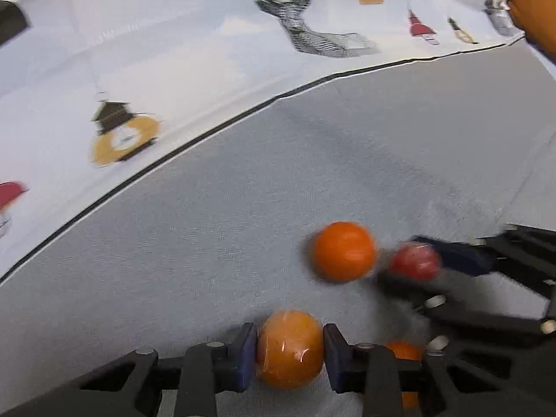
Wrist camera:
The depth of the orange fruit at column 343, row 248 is 7.0 inches.
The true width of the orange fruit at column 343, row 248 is 1.5 inches.
